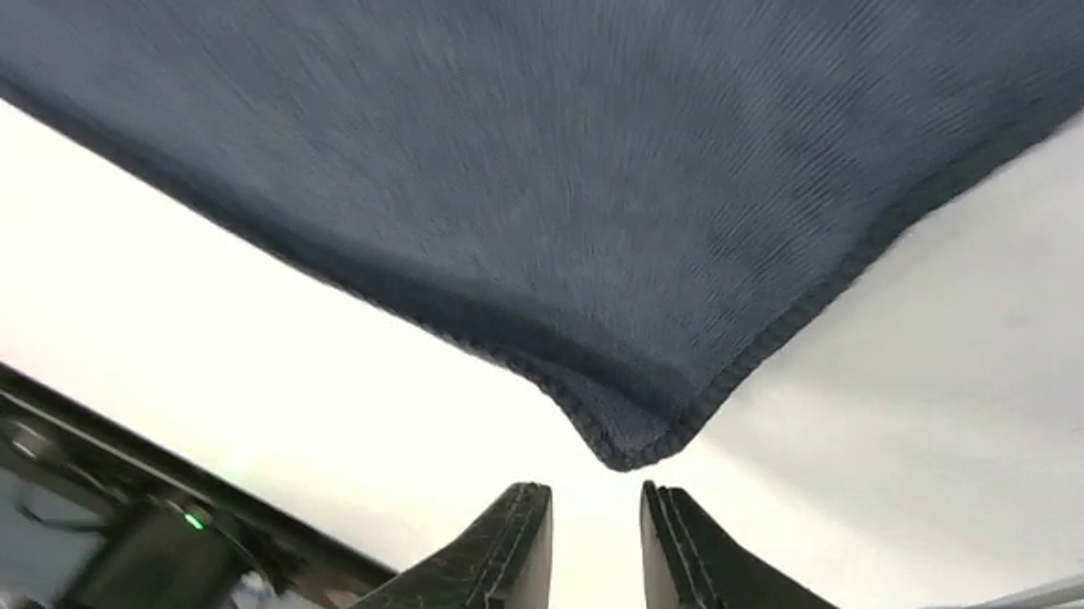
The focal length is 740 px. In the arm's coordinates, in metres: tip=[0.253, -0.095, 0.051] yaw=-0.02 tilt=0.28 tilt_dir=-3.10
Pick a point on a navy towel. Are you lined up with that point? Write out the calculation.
Navy towel: at (607, 164)
Where the gripper would land: (634, 343)
Gap right in the image ≈ -0.008 m
Gap up in the image ≈ 0.045 m
Image right, in the arm's axes = (cos(yaw), sin(yaw)) = (cos(-0.02), sin(-0.02)) = (1.000, -0.020)
Image up, in the arm's axes = (-sin(yaw), cos(yaw)) = (0.020, 1.000)
Move = gap right × image right + gap up × image up = -0.008 × (1.000, -0.020) + 0.045 × (0.020, 1.000) = (-0.007, 0.045) m
Goal = tip + move = (0.253, -0.095) + (-0.007, 0.045) = (0.246, -0.050) m
Distance to move = √((-0.007)² + 0.045²) = 0.046 m
Lined up (within 0.02 m)? 0.046 ≥ 0.02, so no
